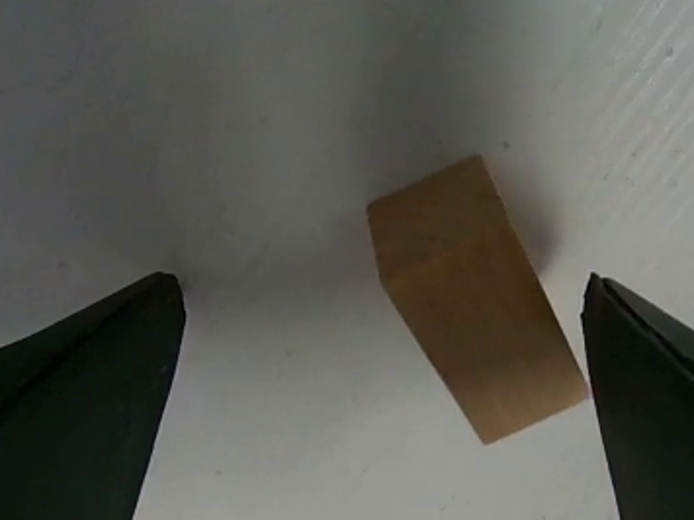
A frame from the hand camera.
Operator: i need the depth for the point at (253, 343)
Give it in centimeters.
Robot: I'd say 16.7 cm.
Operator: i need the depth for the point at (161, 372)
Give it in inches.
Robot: Estimated at 5.6 in.
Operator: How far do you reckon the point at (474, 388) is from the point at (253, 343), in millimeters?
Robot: I get 49 mm.
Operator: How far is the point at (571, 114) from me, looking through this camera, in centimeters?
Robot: It's about 14.1 cm away.
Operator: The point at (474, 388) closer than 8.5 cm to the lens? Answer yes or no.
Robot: No.
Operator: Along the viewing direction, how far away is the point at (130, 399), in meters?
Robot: Its depth is about 0.127 m.
